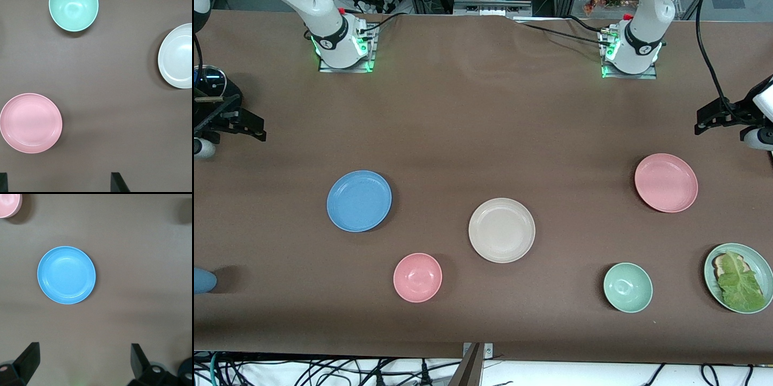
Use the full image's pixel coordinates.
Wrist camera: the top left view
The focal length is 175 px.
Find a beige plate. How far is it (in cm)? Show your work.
Position in the image: (186, 55)
Endpoints: (185, 24), (185, 88)
Apparent span = 88 - 24 = 64 px
Real span: about 19.5 cm
Depth = focal length * real span / apparent span = 175 * 19.5 / 64 = 53.3 cm
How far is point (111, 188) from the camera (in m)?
0.14
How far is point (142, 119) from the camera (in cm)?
59.3
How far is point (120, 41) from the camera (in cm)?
54.0
